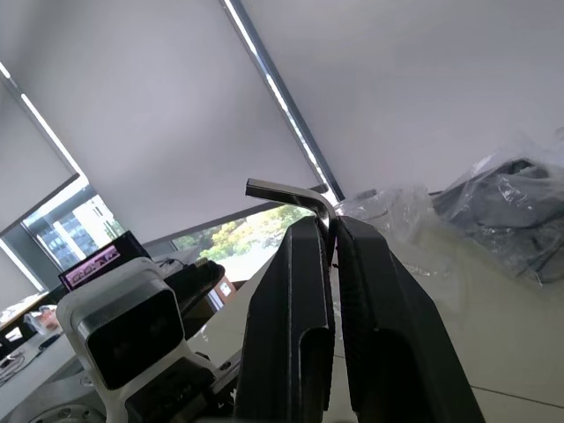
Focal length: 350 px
Input: Tell me the distance from the viewpoint to the loose hex key at <296, 193>. No need to be exact. Use a full sentence.
Output: The camera's distance to the loose hex key at <296, 193> comes out to 106 millimeters.
Input: What is the true 3D distance from pixel <385, 154> to the loose hex key at <296, 193>? No need to be exact. Use a full sentence.
Output: The segment joining pixel <385, 154> and the loose hex key at <296, 193> has a length of 788 millimeters.
Input: Which is the more distant of pixel <423, 131> and pixel <306, 247>? Use a full sentence.
Output: Between pixel <423, 131> and pixel <306, 247>, the greater distance from the camera belongs to pixel <423, 131>.
Input: How far is pixel <385, 154> from where the picture was taken? No need to be exact. Use a full sentence.
Output: Looking through the camera, pixel <385, 154> is about 842 millimeters away.
